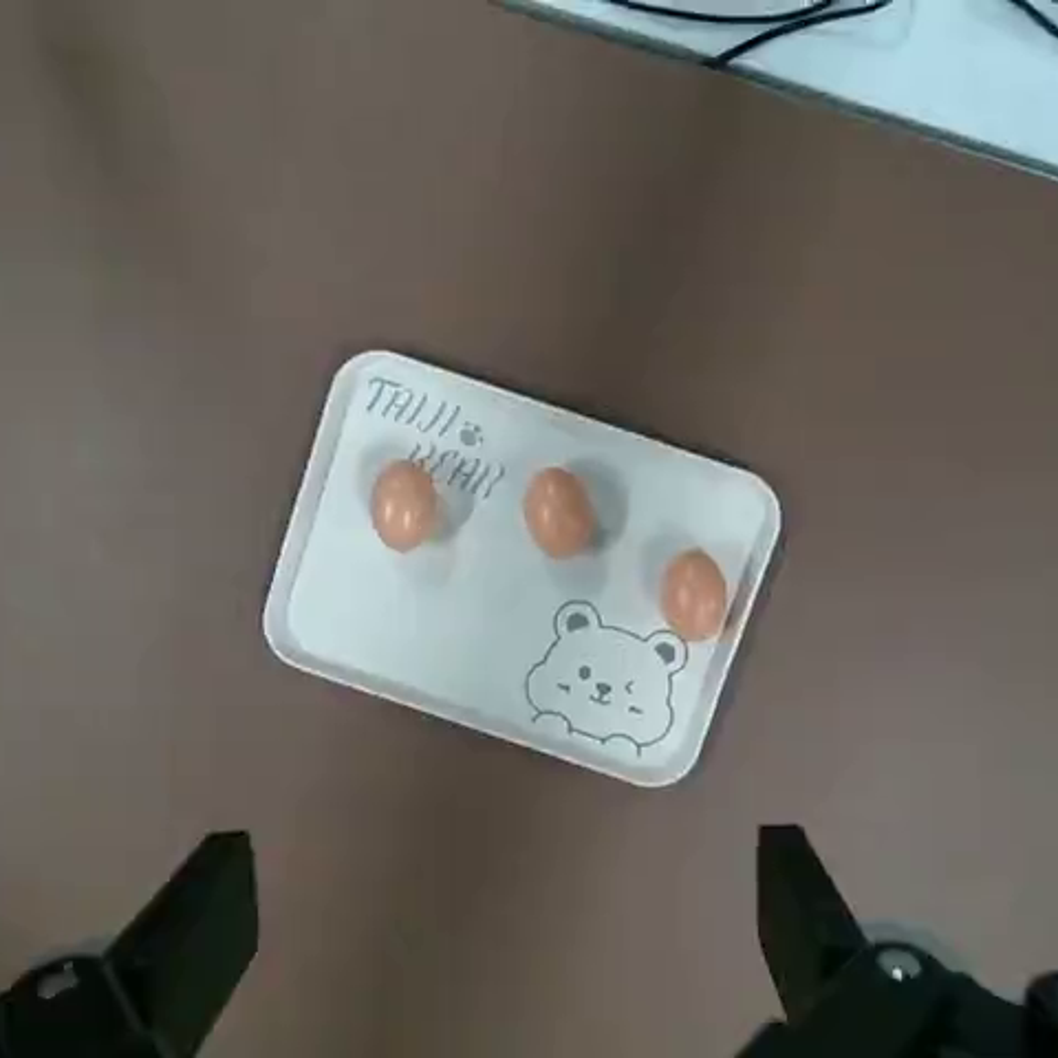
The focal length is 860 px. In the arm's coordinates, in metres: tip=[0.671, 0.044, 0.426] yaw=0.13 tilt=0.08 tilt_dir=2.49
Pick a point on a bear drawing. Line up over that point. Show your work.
Bear drawing: at (605, 677)
Spot straight below the gripper: (585, 575)
Gap right in the image ~ 0.013 m
Gap up in the image ~ -0.069 m
Image right, in the arm's axes = (cos(yaw), sin(yaw)) = (cos(0.13), sin(0.13)) = (0.992, 0.130)
Image up, in the arm's axes = (-sin(yaw), cos(yaw)) = (-0.130, 0.992)
Move = gap right * image right + gap up * image up = 0.013 * (0.992, 0.130) + (-0.069) * (-0.130, 0.992) = (0.022, -0.067) m
Goal = tip + move = (0.671, 0.044) + (0.022, -0.067) = (0.693, -0.023) m
Length of the move = sqrt(0.022**2 + (-0.067)**2) = 0.071 m
Lined up already (within 0.02 m)? 0.071 >= 0.02, so no
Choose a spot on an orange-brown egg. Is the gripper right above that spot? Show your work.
Orange-brown egg: at (404, 494)
Spot straight below the gripper: (585, 575)
Gap right in the image ~ -0.113 m
Gap up in the image ~ 0.056 m
Image right, in the arm's axes = (cos(yaw), sin(yaw)) = (cos(0.13), sin(0.13)) = (0.992, 0.130)
Image up, in the arm's axes = (-sin(yaw), cos(yaw)) = (-0.130, 0.992)
Move = gap right * image right + gap up * image up = -0.113 * (0.992, 0.130) + 0.056 * (-0.130, 0.992) = (-0.119, 0.041) m
Goal = tip + move = (0.671, 0.044) + (-0.119, 0.041) = (0.552, 0.085) m
Length of the move = sqrt((-0.119)**2 + 0.041**2) = 0.126 m
Lined up (within 0.02 m)? 0.126 >= 0.02, so no
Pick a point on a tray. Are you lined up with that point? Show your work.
Tray: at (461, 629)
Spot straight below the gripper: (585, 575)
Gap right in the image ~ -0.084 m
Gap up in the image ~ -0.036 m
Image right, in the arm's axes = (cos(yaw), sin(yaw)) = (cos(0.13), sin(0.13)) = (0.992, 0.130)
Image up, in the arm's axes = (-sin(yaw), cos(yaw)) = (-0.130, 0.992)
Move = gap right * image right + gap up * image up = -0.084 * (0.992, 0.130) + (-0.036) * (-0.130, 0.992) = (-0.079, -0.047) m
Goal = tip + move = (0.671, 0.044) + (-0.079, -0.047) = (0.592, -0.003) m
Length of the move = sqrt((-0.079)**2 + (-0.047)**2) = 0.092 m
Lined up (within 0.02 m)? 0.092 >= 0.02, so no
